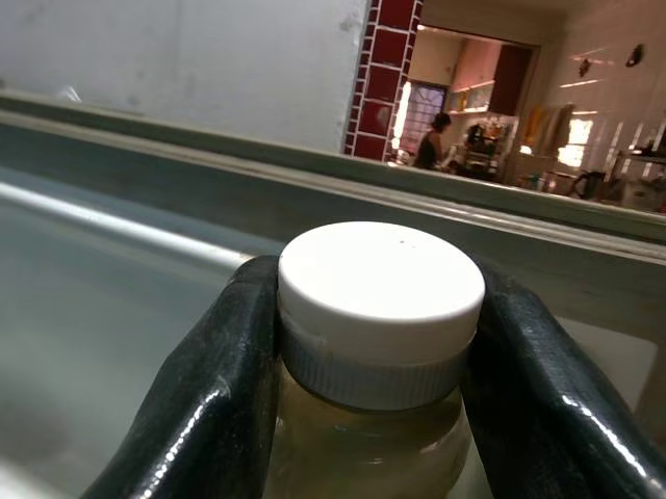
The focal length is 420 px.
Of pixel column 180, row 17 and pixel column 332, row 367, the more remote from the camera is pixel column 180, row 17.
When pixel column 163, row 388 and pixel column 330, row 57 are compared by distance to the camera, the closer is pixel column 163, row 388.
Between pixel column 313, row 99 and pixel column 343, row 257, the one that lies farther from the camera is pixel column 313, row 99.
The z-distance from the camera to pixel column 429, row 359 is 0.07 m.
A straight line from pixel column 180, row 17 to pixel column 330, row 57 would be 0.23 m long.
